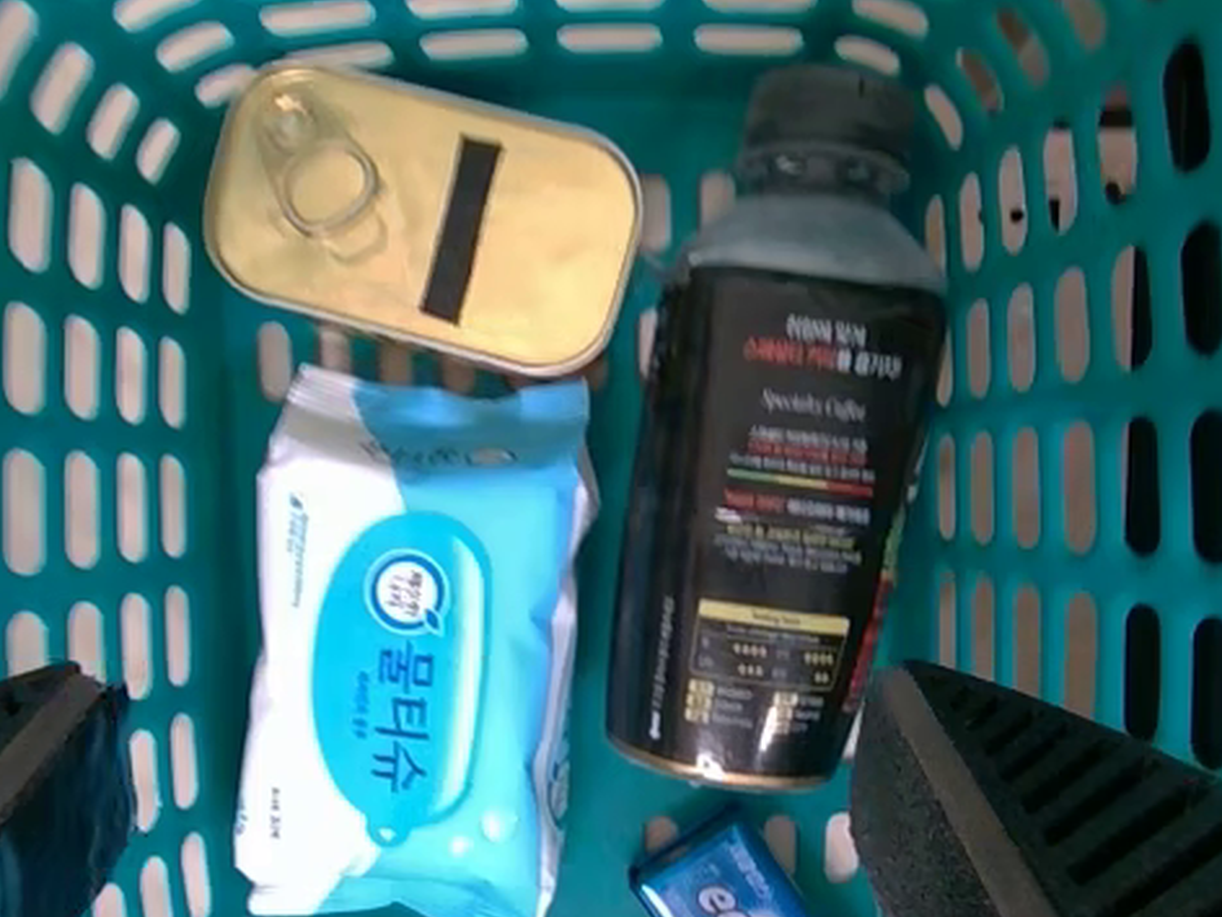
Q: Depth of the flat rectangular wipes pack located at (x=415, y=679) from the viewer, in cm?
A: 24.8 centimeters
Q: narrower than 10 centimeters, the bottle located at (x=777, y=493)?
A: yep
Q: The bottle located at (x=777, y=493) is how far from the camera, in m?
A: 0.224 meters
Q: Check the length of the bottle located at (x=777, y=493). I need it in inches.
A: 6.6 inches
